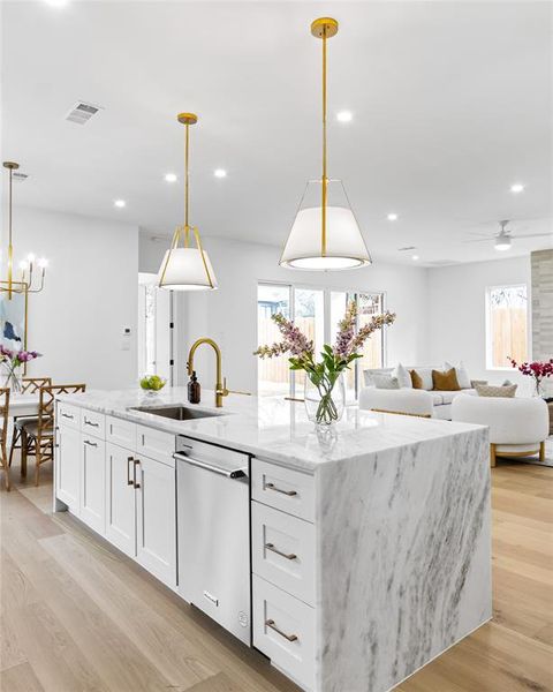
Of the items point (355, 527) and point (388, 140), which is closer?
point (355, 527)

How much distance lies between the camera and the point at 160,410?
10.3ft

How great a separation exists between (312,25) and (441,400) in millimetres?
5470

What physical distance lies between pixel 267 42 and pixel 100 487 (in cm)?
263

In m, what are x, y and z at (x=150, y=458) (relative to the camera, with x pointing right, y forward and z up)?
(-0.61, 2.50, -0.55)

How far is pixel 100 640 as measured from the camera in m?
2.13

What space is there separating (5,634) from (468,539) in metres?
1.98

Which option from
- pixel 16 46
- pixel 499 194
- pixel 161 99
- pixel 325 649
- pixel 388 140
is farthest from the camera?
pixel 499 194

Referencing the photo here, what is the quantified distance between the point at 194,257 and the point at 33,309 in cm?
349

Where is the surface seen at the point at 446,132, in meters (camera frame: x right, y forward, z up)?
(1.28, 3.87, 1.61)

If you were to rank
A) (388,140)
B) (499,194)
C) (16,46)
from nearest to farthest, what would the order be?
(16,46) → (388,140) → (499,194)

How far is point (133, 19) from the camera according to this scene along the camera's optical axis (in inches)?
98.0

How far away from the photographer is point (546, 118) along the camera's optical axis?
3.63 meters

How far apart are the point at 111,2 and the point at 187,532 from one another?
2.43m

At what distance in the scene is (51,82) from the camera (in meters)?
3.11

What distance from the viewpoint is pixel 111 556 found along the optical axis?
2979 millimetres

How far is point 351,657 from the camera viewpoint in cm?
168

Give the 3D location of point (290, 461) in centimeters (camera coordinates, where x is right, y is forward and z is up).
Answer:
(5, 168, -38)

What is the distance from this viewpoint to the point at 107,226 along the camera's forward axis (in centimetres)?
645

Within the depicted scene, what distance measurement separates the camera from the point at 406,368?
7.64 metres

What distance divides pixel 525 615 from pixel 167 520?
5.45ft

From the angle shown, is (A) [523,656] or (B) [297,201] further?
(B) [297,201]

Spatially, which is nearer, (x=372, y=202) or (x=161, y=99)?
(x=161, y=99)
